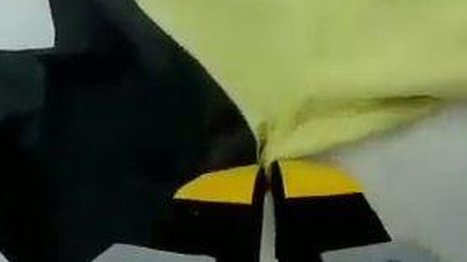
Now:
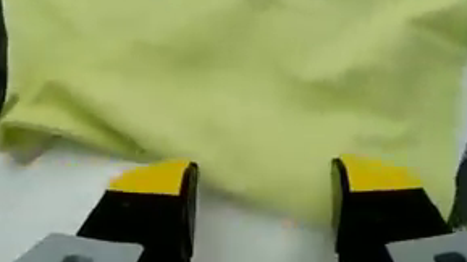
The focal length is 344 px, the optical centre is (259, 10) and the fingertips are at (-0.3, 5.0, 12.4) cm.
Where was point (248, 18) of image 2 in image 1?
out of view
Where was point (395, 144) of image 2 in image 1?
out of view
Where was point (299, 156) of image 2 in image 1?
out of view
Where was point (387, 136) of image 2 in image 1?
out of view
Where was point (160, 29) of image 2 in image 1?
out of view
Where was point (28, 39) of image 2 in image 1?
[230, 49]
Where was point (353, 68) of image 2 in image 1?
out of view
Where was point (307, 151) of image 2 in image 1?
out of view
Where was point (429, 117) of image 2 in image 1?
out of view
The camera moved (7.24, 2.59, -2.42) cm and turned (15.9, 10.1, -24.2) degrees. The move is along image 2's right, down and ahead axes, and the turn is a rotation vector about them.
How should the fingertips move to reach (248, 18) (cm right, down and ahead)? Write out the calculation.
In image 1: out of view, so can't triangulate
Estimated depth ≈ 18.8 cm
Right of the camera = (x - centre x) · depth / focal length = (248 - 259) · 18.8 / 344 = -0.6 cm
Down from the camera = (y - centre y) · depth / focal length = (18 - 10) · 18.8 / 344 = 0.4 cm
From the fingertips = (right, down, depth) - fingertips = (-0.6, 0.4, 18.8) - (-0.3, 5.0, 12.4) = (-0.3, -4.6, 6.4) cm
Between the fingers? no
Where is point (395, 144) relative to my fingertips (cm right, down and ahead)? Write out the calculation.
In image 1: out of view, so can't triangulate
Estimated depth ≈ 15.9 cm
Right of the camera ≈ 7.1 cm
Down from the camera ≈ 7.0 cm
From the fingertips = (right, down, depth) - fingertips = (7.1, 7.0, 15.9) - (-0.3, 5.0, 12.4) = (7.4, 2.0, 3.5) cm
Between the fingers? no
